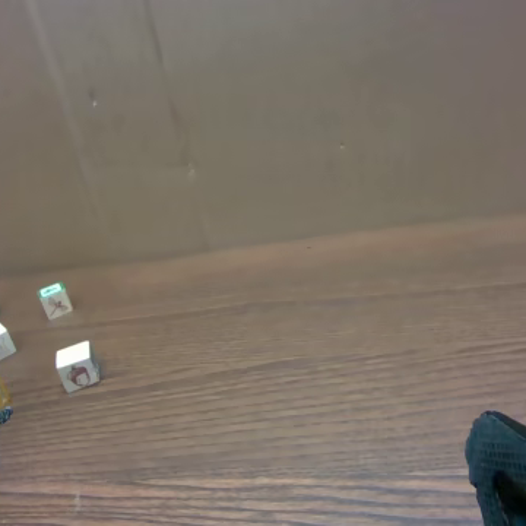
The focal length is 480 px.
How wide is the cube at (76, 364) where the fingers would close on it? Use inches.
1.4 inches

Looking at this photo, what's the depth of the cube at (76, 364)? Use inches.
16.4 inches

